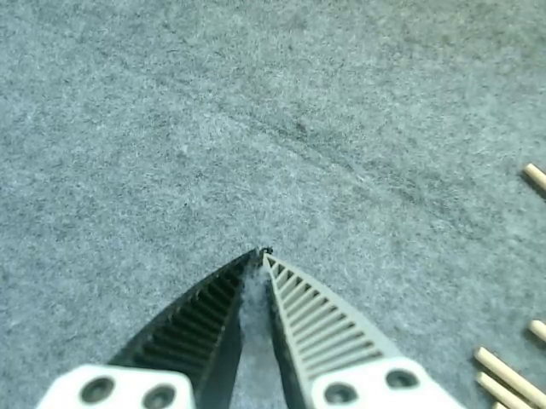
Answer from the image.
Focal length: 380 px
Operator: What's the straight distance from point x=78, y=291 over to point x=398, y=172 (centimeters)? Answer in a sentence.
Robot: The actual distance between point x=78, y=291 and point x=398, y=172 is close to 16.0 centimeters.
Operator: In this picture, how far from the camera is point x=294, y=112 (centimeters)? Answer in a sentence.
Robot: Relative to the camera, point x=294, y=112 sits at a depth of 19.8 centimeters.
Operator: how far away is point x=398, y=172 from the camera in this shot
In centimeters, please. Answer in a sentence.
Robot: The range from the camera to point x=398, y=172 is 18.5 centimeters.
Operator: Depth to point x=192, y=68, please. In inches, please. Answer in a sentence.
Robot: From where the picture was taken, point x=192, y=68 is about 8.3 inches away.
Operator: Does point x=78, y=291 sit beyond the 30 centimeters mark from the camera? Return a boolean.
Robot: False
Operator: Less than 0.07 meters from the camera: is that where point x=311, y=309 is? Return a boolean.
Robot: False
